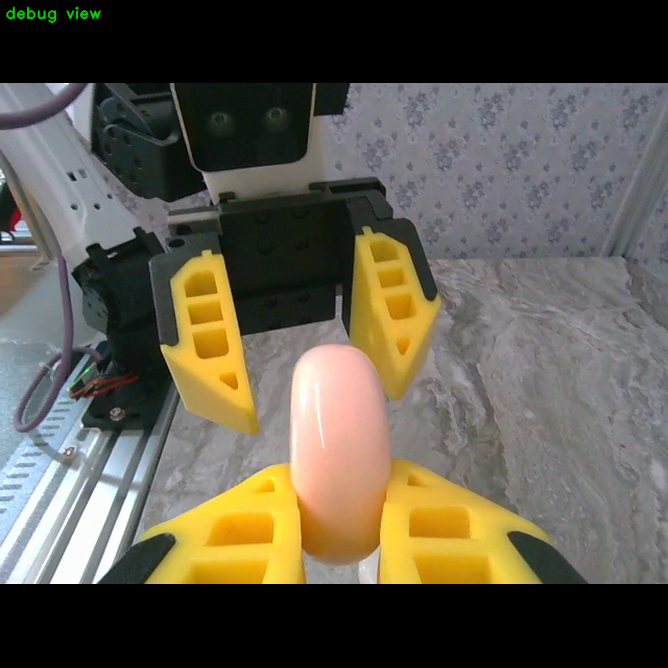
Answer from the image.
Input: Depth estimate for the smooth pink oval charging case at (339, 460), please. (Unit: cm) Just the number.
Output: 7.4
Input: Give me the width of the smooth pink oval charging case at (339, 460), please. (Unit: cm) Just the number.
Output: 2.0
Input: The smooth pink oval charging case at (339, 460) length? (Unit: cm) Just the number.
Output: 4.3
